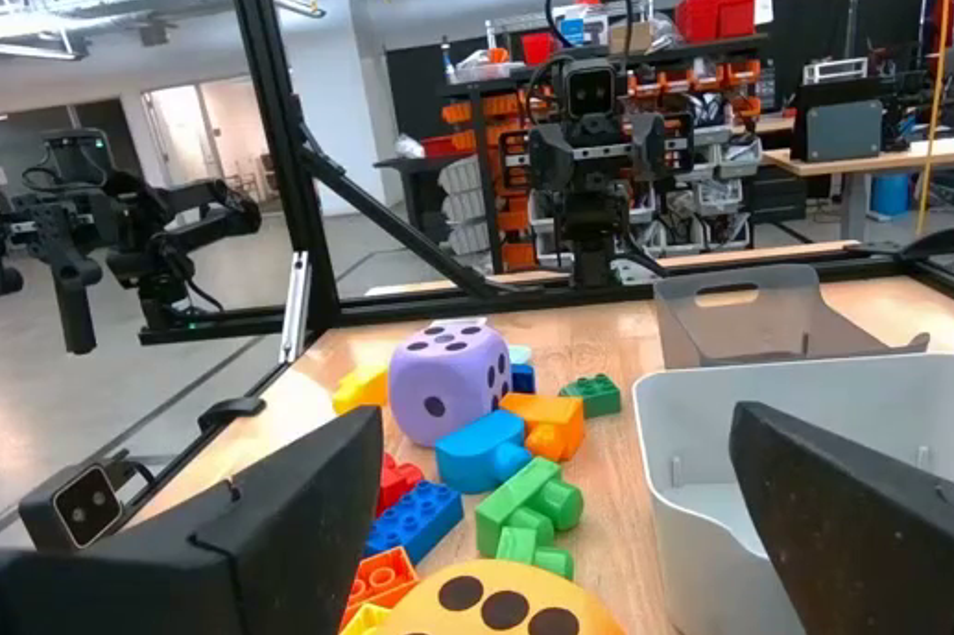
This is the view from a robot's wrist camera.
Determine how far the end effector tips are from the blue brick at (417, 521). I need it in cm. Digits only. 27.5
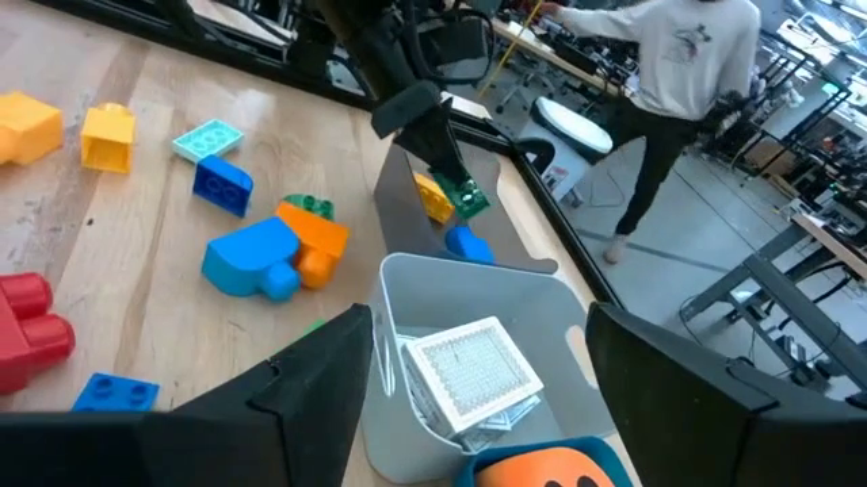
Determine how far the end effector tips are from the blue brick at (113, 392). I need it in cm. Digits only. 21.9
